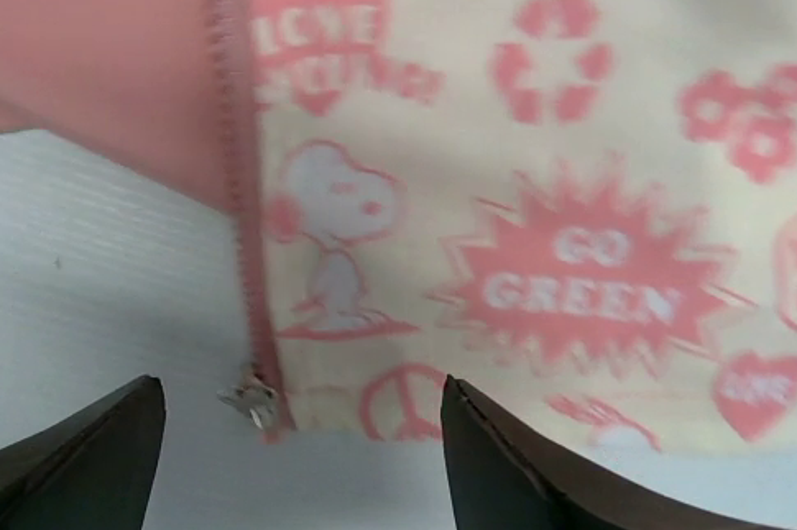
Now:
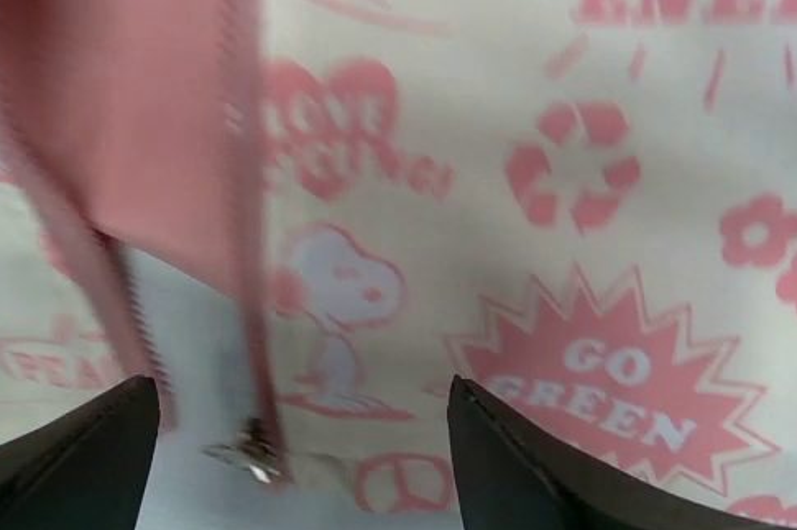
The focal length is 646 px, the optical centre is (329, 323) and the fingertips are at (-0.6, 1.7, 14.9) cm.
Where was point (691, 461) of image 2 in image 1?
[679, 330]
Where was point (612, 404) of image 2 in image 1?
[604, 290]
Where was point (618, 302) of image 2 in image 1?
[598, 188]
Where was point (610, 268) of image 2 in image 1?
[588, 156]
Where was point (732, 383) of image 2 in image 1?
[704, 248]
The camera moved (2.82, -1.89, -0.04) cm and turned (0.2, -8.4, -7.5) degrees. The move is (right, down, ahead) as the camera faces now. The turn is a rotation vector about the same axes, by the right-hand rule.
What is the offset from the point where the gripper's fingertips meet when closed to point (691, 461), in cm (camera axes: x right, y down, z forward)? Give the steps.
In image 1: (679, 330)
Lens distortion: small
Without the rotation = (679, 330) rotated by (-0.2, 8.4, 7.5) degrees = (808, 390)
Shift in x = 808 − 691 = 117 px
Pixels from centre = 808 − 329 = 479 px
Depth = (focal length × move right − pixels from centre × move ahead) ÷ shift = (646 × 2.82 − 479 × (-0.04)) ÷ 117 = (1821.72 − (-19.16)) ÷ 117 = 1840.88 ÷ 117 = 15.7 cm
Right of the camera = (x − centre x) × depth ÷ focal length = (691 − 329) × 15.7 ÷ 646 = 8.8 cm
Down from the camera = (y − centre y) × depth ÷ focal length = (461 − 323) × 15.7 ÷ 646 = 3.4 cm
Offset = (right, down, depth) − fingertips = (8.8, 3.4, 15.7) − (-0.6, 1.7, 14.9) = (9.4, 1.7, 0.8) cm
Would the fingertips close on that exact spot? no
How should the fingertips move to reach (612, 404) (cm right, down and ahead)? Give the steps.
In image 1: (604, 290)
Lens distortion: small
Without the rotation = (604, 290) rotated by (-0.2, 8.4, 7.5) degrees = (726, 335)
Shift in x = 726 − 612 = 114 px
Pixels from centre = 726 − 329 = 397 px
Depth = (focal length × move right − pixels from centre × move ahead) ÷ shift = (646 × 2.82 − 397 × (-0.04)) ÷ 114 = (1821.72 − (-15.88)) ÷ 114 = 1837.6 ÷ 114 = 16.1 cm
Right of the camera = (x − centre x) × depth ÷ focal length = (612 − 329) × 16.1 ÷ 646 = 7.1 cm
Down from the camera = (y − centre y) × depth ÷ focal length = (404 − 323) × 16.1 ÷ 646 = 2.0 cm
Offset = (right, down, depth) − fingertips = (7.1, 2.0, 16.1) − (-0.6, 1.7, 14.9) = (7.7, 0.3, 1.2) cm
Would the fingertips close on that exact spot? no
